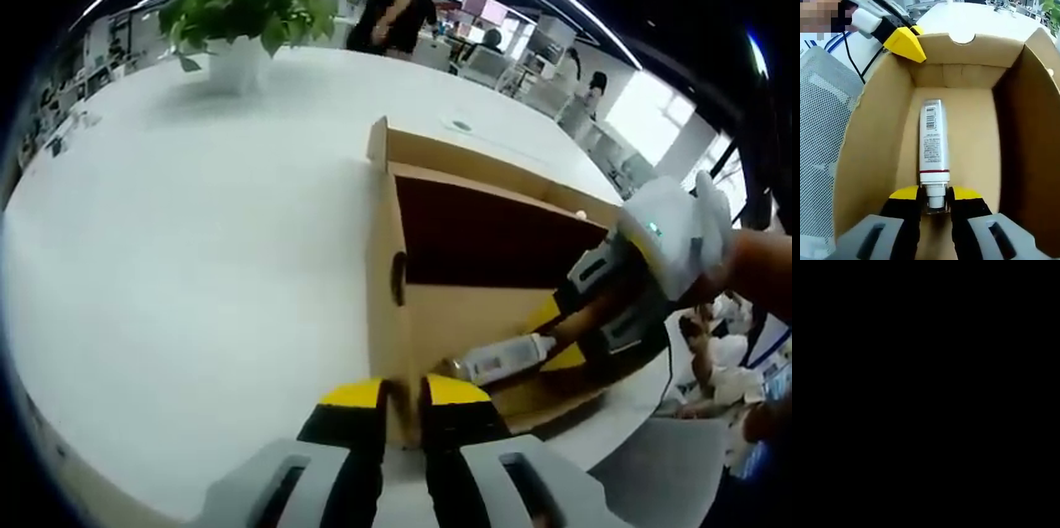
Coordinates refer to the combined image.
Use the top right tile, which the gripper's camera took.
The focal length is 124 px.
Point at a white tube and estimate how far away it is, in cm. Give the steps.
Location: (933, 145)
Opposite edges: (919, 156), (948, 156)
Apparent span = 948 - 919 = 29 px
True span ≈ 2.7 cm
Depth = focal length × true span / apparent span = 124 × 2.7 / 29 = 11.5 cm
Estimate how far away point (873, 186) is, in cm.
9.1
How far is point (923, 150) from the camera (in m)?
0.114
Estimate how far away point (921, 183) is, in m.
0.105
